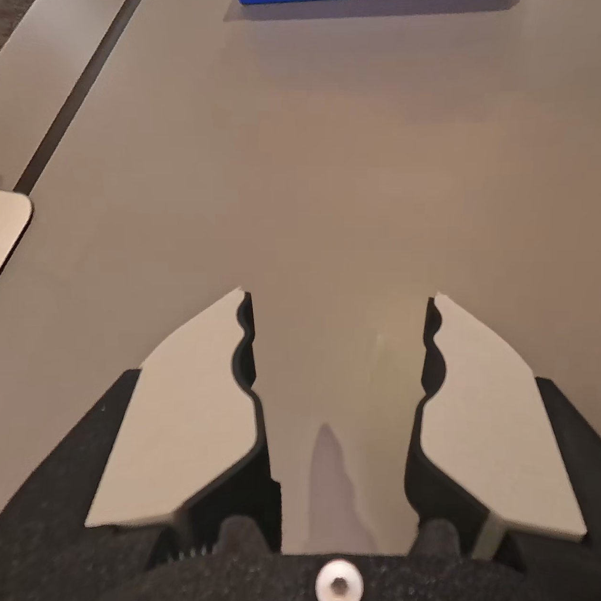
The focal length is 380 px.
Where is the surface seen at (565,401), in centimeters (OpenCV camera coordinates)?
(5.8, 2.2, 7.6)

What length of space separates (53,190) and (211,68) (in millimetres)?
198

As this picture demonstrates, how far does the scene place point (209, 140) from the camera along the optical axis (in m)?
0.380

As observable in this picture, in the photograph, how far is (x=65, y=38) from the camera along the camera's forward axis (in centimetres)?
52.4

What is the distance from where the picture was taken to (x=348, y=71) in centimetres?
36.3

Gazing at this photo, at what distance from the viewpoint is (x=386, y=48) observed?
360 millimetres

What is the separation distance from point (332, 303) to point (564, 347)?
0.151m

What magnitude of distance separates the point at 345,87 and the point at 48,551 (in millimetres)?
383

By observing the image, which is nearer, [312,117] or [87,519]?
[87,519]

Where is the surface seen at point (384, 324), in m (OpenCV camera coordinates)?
(0.060, 0.017, 0.256)

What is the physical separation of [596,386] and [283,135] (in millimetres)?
309

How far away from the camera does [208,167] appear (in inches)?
14.38

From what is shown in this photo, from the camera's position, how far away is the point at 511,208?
0.854ft

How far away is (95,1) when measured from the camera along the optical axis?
54.0 centimetres

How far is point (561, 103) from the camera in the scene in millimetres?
282

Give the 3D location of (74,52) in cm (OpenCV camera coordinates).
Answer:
(-25.7, -28.9, 50.6)

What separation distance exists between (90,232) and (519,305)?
1.191ft

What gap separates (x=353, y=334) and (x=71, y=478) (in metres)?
0.206

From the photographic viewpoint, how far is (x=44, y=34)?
0.541 metres
